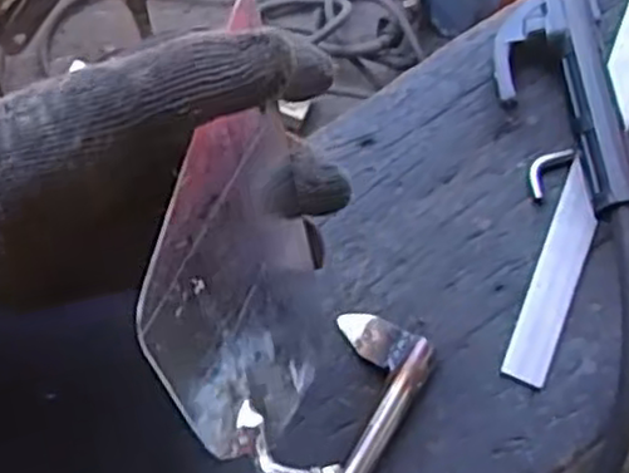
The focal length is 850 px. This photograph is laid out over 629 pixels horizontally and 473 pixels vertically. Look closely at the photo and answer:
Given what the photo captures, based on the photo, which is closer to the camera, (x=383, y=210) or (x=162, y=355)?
(x=162, y=355)

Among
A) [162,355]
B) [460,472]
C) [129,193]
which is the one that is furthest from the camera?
[460,472]

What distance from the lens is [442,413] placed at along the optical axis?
1.634ft

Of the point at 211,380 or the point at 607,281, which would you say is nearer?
the point at 211,380

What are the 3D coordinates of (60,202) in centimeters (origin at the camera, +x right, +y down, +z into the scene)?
(-8.9, -1.2, 29.4)

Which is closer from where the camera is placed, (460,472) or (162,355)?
(162,355)

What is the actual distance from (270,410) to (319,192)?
91mm

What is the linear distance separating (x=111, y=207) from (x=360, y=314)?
23.2cm

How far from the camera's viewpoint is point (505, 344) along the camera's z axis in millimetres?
506

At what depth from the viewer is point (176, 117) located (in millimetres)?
281

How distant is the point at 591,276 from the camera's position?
524mm

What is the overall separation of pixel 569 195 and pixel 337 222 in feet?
0.476

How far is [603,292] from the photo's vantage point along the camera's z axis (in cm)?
52.0

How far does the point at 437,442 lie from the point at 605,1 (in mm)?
314

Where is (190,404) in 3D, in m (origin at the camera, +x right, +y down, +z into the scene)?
(-0.042, 0.057, 0.287)

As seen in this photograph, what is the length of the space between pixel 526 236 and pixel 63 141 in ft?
1.084

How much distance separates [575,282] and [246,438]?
0.282 meters

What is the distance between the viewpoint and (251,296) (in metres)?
0.326

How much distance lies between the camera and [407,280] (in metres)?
0.519

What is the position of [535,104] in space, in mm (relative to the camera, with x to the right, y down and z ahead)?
(141, -85, 553)

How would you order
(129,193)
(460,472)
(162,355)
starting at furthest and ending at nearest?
(460,472)
(129,193)
(162,355)

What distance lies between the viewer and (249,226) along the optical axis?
32.9cm

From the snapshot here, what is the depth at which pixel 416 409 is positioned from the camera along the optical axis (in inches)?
19.69
